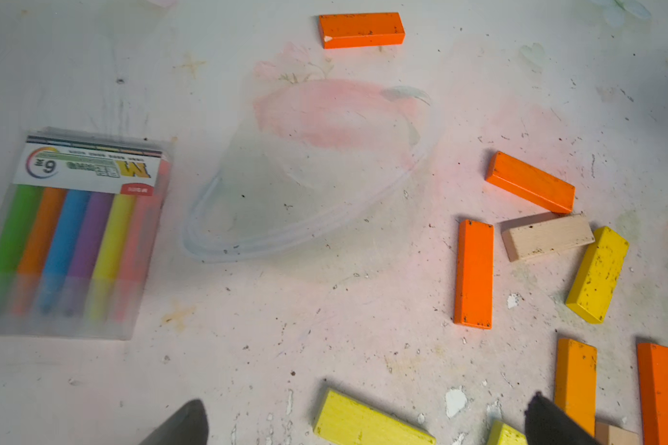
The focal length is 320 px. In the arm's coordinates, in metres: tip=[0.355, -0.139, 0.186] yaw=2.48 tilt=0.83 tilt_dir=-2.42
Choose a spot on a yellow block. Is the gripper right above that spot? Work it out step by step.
Yellow block: pixel (352, 425)
Where the gripper would land: (322, 360)
Error right in the image ≈ 0.022 m
Error up in the image ≈ -0.040 m
Image right, in the arm's axes = (cos(yaw), sin(yaw)) = (cos(2.48), sin(2.48)) = (-0.789, 0.614)
Image up, in the arm's axes = (-sin(yaw), cos(yaw)) = (-0.614, -0.789)
Move = error right × image right + error up × image up = 0.022 × (-0.789, 0.614) + (-0.040) × (-0.614, -0.789) = (0.007, 0.045) m
Goal = tip + move = (0.355, -0.139) + (0.007, 0.045) = (0.362, -0.094) m
Distance to move = √(0.007² + 0.045²) = 0.046 m
Lined up (within 0.02 m)? 0.046 ≥ 0.02, so no
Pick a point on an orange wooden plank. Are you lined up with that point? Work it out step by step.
Orange wooden plank: pixel (660, 378)
Where the gripper would land: (322, 360)
Error right in the image ≈ 0.303 m
Error up in the image ≈ -0.016 m
Image right, in the arm's axes = (cos(yaw), sin(yaw)) = (cos(2.48), sin(2.48)) = (-0.789, 0.614)
Image up, in the arm's axes = (-sin(yaw), cos(yaw)) = (-0.614, -0.789)
Move = error right × image right + error up × image up = 0.303 × (-0.789, 0.614) + (-0.016) × (-0.614, -0.789) = (-0.229, 0.199) m
Goal = tip + move = (0.355, -0.139) + (-0.229, 0.199) = (0.126, 0.060) m
Distance to move = √((-0.229)² + 0.199²) = 0.303 m
Lined up (within 0.02 m)? 0.303 ≥ 0.02, so no
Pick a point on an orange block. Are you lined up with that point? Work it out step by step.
Orange block: pixel (515, 176)
Where the gripper would land: (322, 360)
Error right in the image ≈ 0.181 m
Error up in the image ≈ 0.157 m
Image right, in the arm's axes = (cos(yaw), sin(yaw)) = (cos(2.48), sin(2.48)) = (-0.789, 0.614)
Image up, in the arm's axes = (-sin(yaw), cos(yaw)) = (-0.614, -0.789)
Move = error right × image right + error up × image up = 0.181 × (-0.789, 0.614) + 0.157 × (-0.614, -0.789) = (-0.239, -0.013) m
Goal = tip + move = (0.355, -0.139) + (-0.239, -0.013) = (0.116, -0.152) m
Distance to move = √((-0.239)² + (-0.013)²) = 0.239 m
Lined up (within 0.02 m)? 0.239 ≥ 0.02, so no
